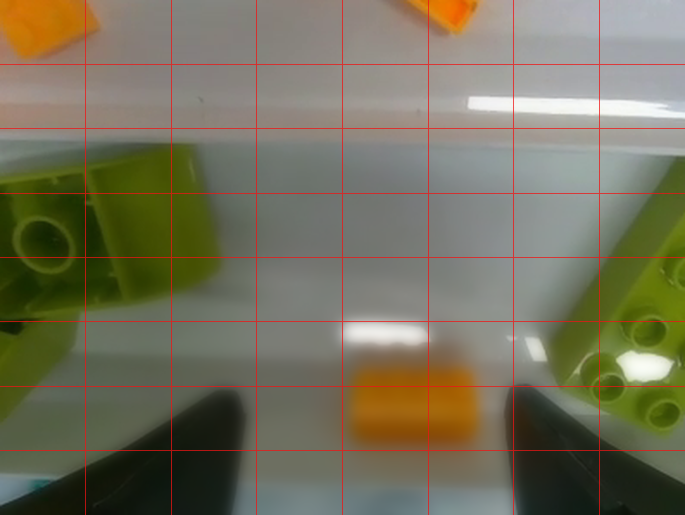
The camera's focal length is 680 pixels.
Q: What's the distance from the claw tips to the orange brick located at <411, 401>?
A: 2.4cm
